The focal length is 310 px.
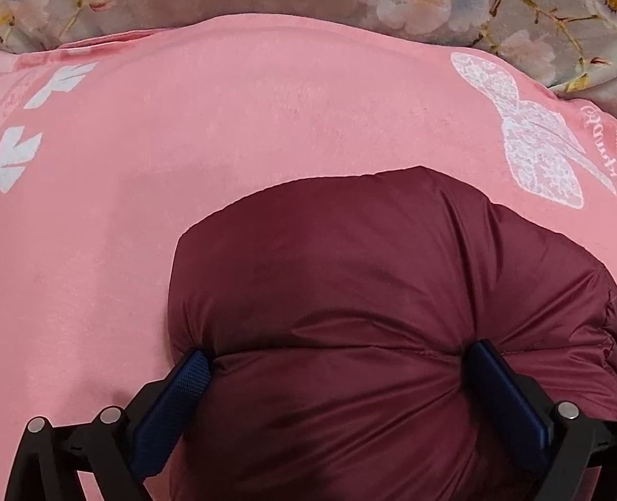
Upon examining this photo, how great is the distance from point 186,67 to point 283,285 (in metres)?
0.298

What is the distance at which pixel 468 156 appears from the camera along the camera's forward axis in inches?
9.38

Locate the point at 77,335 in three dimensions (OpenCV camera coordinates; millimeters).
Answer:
(-135, 48, 141)

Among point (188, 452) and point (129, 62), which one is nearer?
point (188, 452)

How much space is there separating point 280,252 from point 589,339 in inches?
5.02

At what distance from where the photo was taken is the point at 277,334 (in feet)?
0.289

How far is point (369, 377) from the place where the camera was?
0.270 feet

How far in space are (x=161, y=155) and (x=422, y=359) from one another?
0.766 ft

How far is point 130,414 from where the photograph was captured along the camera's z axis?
0.224ft

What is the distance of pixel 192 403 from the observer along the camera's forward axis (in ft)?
0.299

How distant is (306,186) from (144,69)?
0.309 m

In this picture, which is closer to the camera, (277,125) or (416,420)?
(416,420)

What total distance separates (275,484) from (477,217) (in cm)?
10.9

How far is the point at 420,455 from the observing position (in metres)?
0.075

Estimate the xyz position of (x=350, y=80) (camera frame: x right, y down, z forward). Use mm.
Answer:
(38, -165, 270)

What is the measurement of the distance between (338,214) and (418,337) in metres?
0.045

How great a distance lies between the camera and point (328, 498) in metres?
0.067

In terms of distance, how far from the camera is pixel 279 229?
0.099 metres

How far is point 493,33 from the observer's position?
12.87 inches

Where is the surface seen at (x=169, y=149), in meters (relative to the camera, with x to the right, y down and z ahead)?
(-0.114, -0.081, 0.228)

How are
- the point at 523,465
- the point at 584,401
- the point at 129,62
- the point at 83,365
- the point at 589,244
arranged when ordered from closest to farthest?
the point at 523,465, the point at 584,401, the point at 83,365, the point at 589,244, the point at 129,62

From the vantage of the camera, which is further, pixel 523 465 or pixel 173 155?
pixel 173 155

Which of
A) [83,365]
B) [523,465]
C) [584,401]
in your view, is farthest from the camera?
[83,365]
